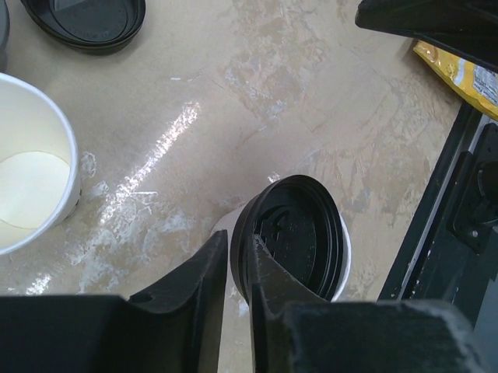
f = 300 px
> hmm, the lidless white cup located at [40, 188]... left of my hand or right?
left
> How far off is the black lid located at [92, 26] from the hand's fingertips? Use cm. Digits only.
23.2
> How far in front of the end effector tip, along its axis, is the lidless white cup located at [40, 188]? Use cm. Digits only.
7.7
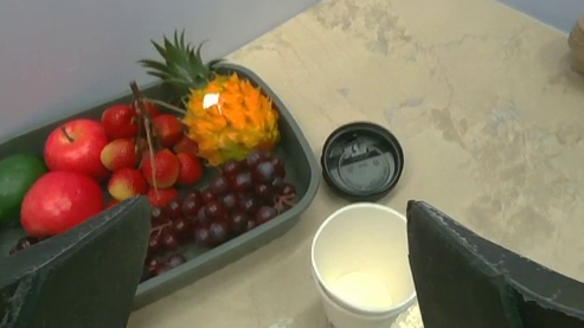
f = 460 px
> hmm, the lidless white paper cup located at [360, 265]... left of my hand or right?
right
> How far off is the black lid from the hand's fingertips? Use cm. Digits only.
40.4
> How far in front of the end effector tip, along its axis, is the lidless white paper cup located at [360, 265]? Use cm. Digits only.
11.9
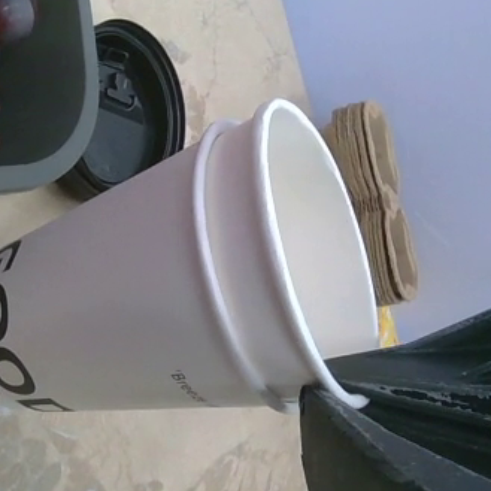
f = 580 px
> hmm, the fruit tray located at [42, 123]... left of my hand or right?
left
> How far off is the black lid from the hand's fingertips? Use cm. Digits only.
22.8
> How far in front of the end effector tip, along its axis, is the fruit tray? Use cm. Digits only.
13.2
